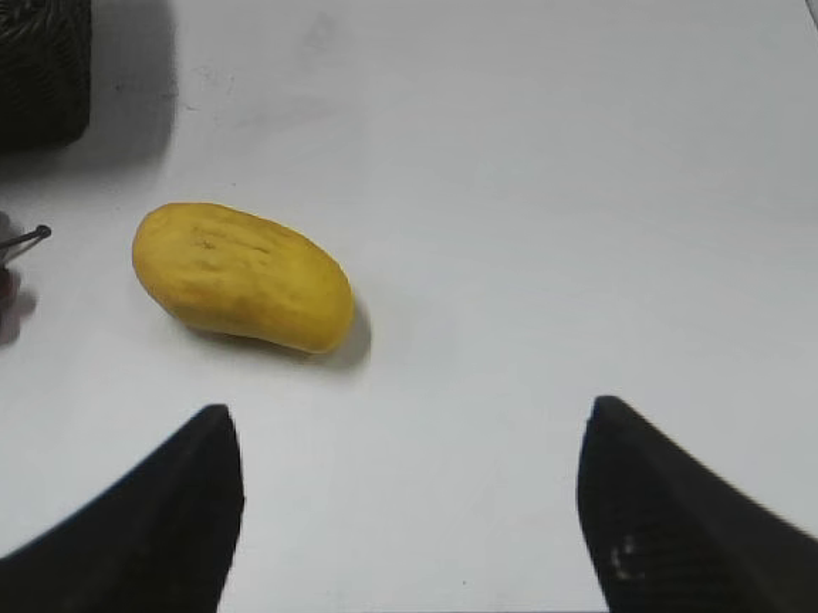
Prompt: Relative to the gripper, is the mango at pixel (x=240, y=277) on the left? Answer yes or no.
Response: yes

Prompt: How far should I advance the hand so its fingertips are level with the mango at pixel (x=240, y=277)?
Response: 20 centimeters

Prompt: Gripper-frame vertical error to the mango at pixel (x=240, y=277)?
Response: down 4 centimeters

